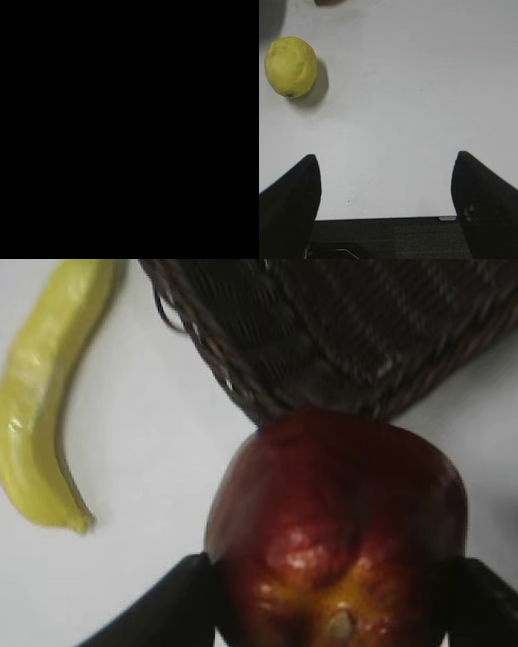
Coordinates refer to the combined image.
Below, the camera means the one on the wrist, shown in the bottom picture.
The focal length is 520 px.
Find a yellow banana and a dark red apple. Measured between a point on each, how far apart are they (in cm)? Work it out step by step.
Yellow banana: pixel (44, 410), depth ≈ 34.3 cm
Dark red apple: pixel (334, 552), depth ≈ 10.5 cm
Gap across the image ≈ 18.9 cm
Depth gap = 34.3 - 10.5 = 23.8 cm
Total distance = √(gap across the image² + depth gap²) = √(18.9² + 23.8²) = 30.4 cm
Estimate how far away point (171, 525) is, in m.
0.35
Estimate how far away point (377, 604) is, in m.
0.11
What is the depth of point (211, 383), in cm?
33.4
